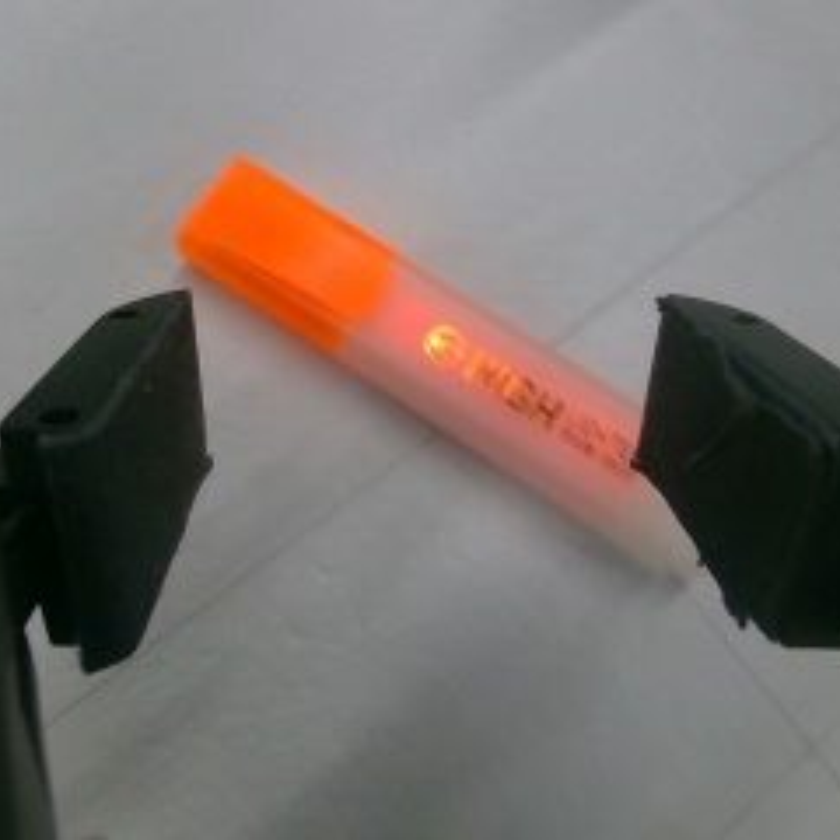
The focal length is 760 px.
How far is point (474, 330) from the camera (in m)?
0.144
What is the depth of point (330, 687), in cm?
14.4
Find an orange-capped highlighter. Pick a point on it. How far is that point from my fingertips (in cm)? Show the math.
Where the fingertips would meet: pixel (408, 387), depth ≈ 10.8 cm
Orange-capped highlighter: pixel (320, 274), depth ≈ 14.5 cm
Forward = object depth - fingertip depth = 14.5 - 10.8 = 3.7 cm
Right of the fingertips ≈ -1.5 cm
Down from the fingertips ≈ -2.3 cm
Straight-line distance = sqrt(forward^2 + right^2 + down^2) = sqrt(3.7^2 + (-1.5)^2 + (-2.3)^2) = 4.6 cm
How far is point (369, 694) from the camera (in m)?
0.144
